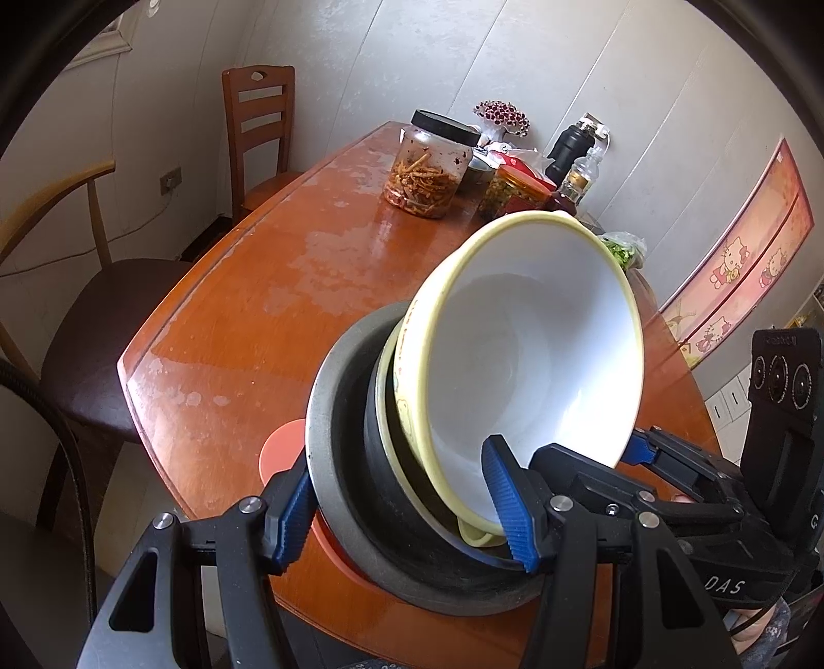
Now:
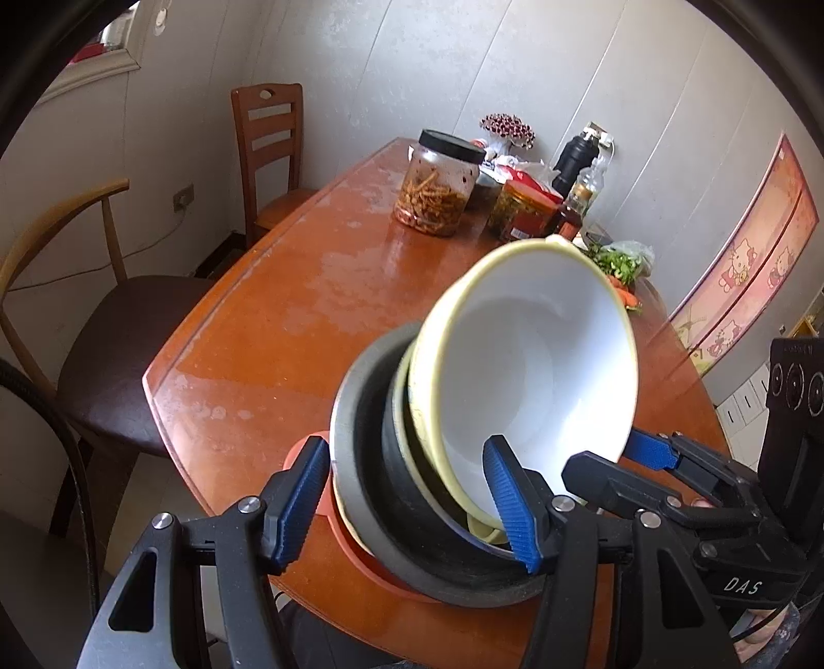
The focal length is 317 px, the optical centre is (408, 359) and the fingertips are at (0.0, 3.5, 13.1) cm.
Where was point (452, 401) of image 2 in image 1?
[440, 390]
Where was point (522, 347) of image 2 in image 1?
[517, 331]
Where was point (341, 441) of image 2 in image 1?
[318, 432]
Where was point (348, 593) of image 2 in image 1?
[330, 594]
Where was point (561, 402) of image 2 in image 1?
[559, 394]
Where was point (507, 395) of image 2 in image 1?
[499, 385]
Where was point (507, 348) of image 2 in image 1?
[501, 332]
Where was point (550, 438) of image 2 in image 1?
[545, 433]
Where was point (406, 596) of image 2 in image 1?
[391, 599]
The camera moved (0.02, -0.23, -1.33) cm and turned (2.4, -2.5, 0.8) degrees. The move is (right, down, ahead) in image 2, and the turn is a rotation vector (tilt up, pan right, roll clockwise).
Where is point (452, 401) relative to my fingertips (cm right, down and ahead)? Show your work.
Match in image 1: (440, 390)
Lens distortion: small
Without the rotation = (440, 390) rotated by (-2.4, 2.5, -0.8) degrees = (455, 403)
Disparity in x = 455 - 452 = 3 px, too small to triangulate
Depth by eye ≈ 13.1 cm
Right of the camera = (x - centre x) · depth / focal length = (452 - 408) · 13.1 / 317 = 1.8 cm
Down from the camera = (y - centre y) · depth / focal length = (401 - 359) · 13.1 / 317 = 1.7 cm
From the fingertips = (right, down, depth) - fingertips = (1.8, 1.7, 13.1) - (0.0, 3.5, 13.1) = (1.8, -1.8, 0.0) cm
Between the fingers? maybe
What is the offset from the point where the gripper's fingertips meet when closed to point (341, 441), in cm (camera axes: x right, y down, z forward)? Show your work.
Match in image 1: (318, 432)
Lens distortion: small
Without the rotation = (318, 432) rotated by (-2.4, 2.5, -0.8) degrees = (333, 446)
Disparity in x = 333 - 341 = -8 px, too small to triangulate
Depth by eye ≈ 11.2 cm
Right of the camera ≈ -2.5 cm
Down from the camera ≈ 3.0 cm
From the fingertips = (right, down, depth) - fingertips = (-2.5, 3.0, 11.2) - (0.0, 3.5, 13.1) = (-2.5, -0.5, -1.9) cm
Between the fingers? maybe
